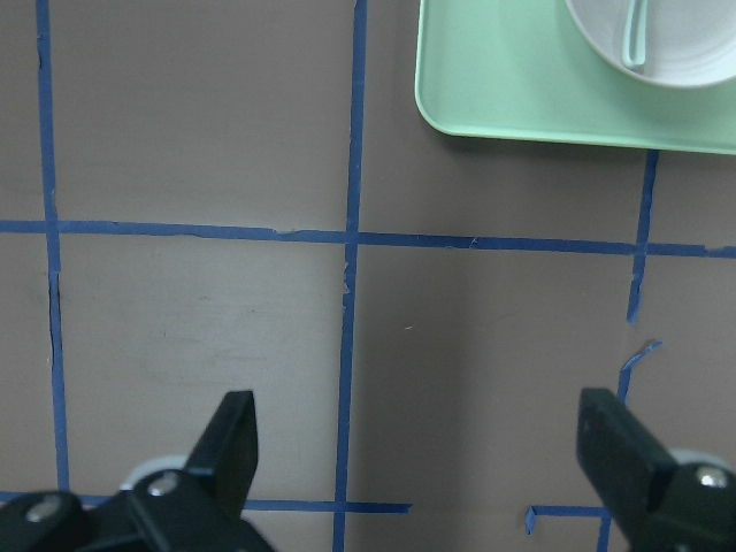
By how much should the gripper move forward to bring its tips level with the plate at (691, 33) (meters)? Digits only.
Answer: 0.306
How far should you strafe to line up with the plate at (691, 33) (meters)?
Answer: right by 0.228
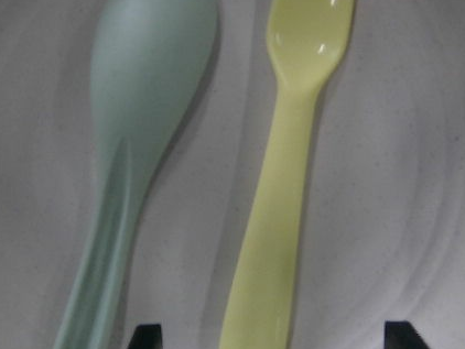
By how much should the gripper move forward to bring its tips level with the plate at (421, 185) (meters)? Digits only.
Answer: 0.018
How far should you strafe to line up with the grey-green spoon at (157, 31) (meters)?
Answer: left by 0.035
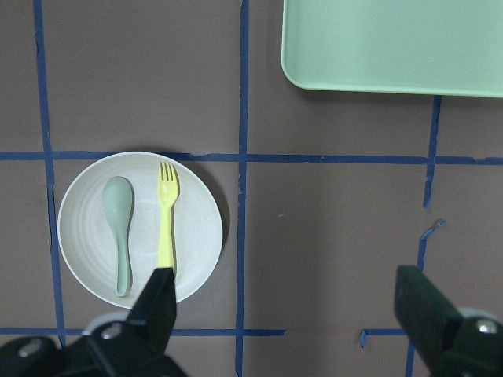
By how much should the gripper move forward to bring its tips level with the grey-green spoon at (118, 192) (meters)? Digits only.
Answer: 0.292
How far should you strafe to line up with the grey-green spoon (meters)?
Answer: left by 0.191
